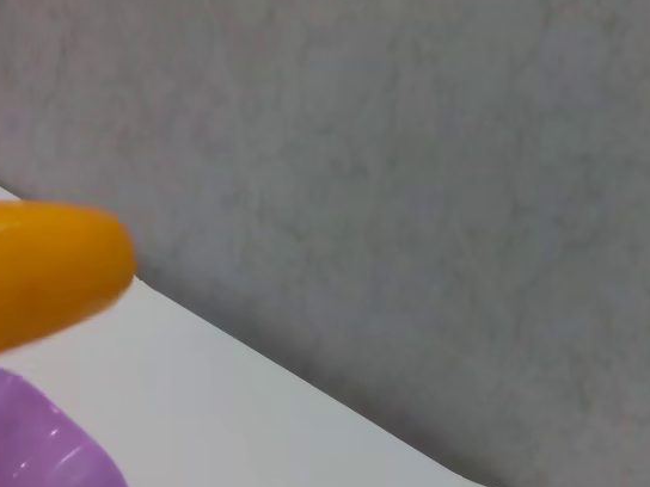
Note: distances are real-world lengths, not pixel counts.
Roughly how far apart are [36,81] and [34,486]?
0.551 meters

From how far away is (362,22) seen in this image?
0.580 m

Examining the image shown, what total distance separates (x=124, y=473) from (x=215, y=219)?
31.5 cm

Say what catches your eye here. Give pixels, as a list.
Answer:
- banana [10,272]

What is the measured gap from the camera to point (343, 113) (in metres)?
0.590

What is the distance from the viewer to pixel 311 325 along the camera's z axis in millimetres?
613

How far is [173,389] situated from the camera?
472mm

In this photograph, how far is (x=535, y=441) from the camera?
538 millimetres

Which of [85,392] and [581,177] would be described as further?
[581,177]

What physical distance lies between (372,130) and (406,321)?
15.6 cm

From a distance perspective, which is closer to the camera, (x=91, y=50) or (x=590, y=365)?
(x=590, y=365)

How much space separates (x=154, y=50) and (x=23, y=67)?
161mm

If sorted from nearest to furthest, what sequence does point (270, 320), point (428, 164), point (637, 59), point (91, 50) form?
point (637, 59) < point (428, 164) < point (270, 320) < point (91, 50)

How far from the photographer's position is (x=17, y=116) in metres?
0.737

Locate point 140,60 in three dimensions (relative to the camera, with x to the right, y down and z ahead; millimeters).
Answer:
(-171, -170, 672)

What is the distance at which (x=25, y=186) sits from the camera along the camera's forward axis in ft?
2.418

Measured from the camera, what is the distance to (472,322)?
553mm

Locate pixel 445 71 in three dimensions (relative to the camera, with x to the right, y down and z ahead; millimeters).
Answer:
(91, -131, 553)
